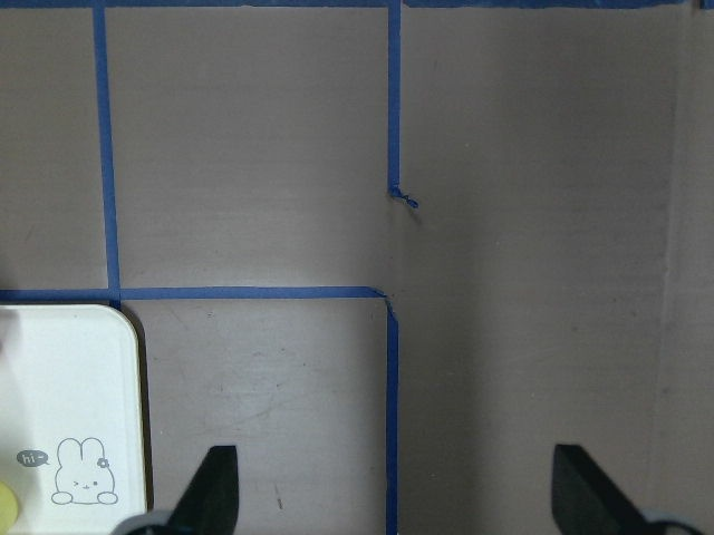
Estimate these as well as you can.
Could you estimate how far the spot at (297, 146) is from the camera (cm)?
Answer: 43.2 cm.
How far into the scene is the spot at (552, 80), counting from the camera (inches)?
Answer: 16.9 in.
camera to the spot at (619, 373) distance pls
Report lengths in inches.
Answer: 18.1 in.
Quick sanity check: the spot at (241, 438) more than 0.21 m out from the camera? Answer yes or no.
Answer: Yes.
